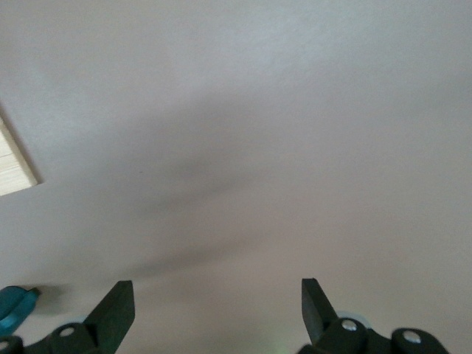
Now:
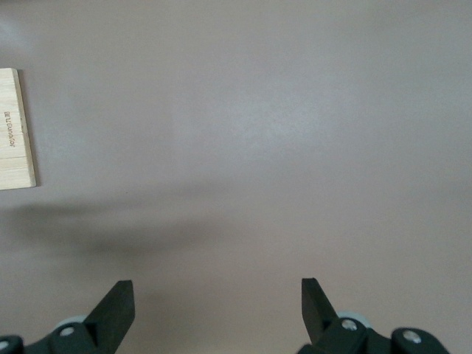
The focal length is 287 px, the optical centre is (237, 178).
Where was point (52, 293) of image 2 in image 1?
[95, 286]
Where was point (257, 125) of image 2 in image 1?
[286, 53]
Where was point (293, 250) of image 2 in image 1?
[352, 204]
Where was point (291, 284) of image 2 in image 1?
[352, 241]
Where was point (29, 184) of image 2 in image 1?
[29, 184]
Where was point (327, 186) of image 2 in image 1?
[389, 119]
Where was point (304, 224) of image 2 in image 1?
[363, 172]
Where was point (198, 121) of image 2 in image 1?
[206, 64]
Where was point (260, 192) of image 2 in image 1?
[302, 143]
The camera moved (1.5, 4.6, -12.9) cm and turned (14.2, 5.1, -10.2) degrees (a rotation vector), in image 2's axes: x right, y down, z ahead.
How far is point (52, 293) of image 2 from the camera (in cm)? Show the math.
In image 1: (95, 286)
Lens distortion: small
Corrected for the turn = (95, 286) rotated by (-14.2, -5.1, 10.2) degrees = (12, 350)
Disparity in y = 350 - 293 = 57 px
Pixels from centre = 350 - 178 = 172 px
Depth = (focal length * move down - pixels from centre * move ahead) / disparity = (287 * 4.6 - 172 * (-12.9)) / 57 = (1320.2 - (-2218.8)) / 57 = 3539 / 57 = 62.1 cm
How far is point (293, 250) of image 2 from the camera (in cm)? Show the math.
In image 1: (352, 204)
Lens distortion: small
Corrected for the turn = (352, 204) rotated by (-14.2, -5.1, 10.2) degrees = (317, 295)
Disparity in y = 295 - 250 = 45 px
Pixels from centre = 295 - 178 = 117 px
Depth = (focal length * move down - pixels from centre * move ahead) / disparity = (287 * 4.6 - 117 * (-12.9)) / 45 = (1320.2 - (-1509.3)) / 45 = 2829.5 / 45 = 62.9 cm
